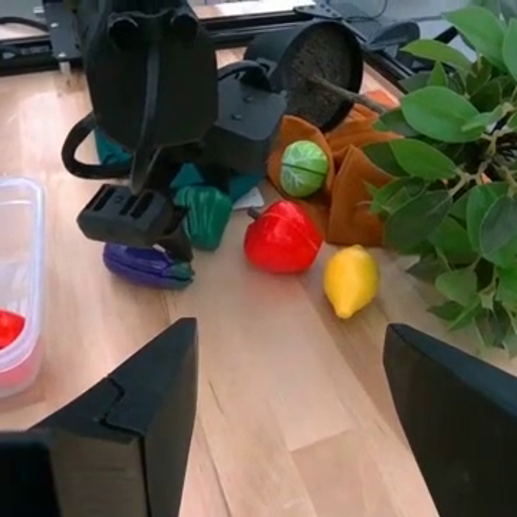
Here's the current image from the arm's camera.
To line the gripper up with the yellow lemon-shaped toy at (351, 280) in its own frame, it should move 2.7 inches right and 3.1 inches down.
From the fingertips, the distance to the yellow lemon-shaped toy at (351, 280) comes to 10.0 inches.
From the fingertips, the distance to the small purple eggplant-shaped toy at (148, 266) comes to 10.7 inches.
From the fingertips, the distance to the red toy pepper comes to 10.4 inches.
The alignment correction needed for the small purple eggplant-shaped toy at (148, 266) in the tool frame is 3.4 inches left and 2.9 inches down.
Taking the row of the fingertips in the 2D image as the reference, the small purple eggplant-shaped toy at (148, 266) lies above it.
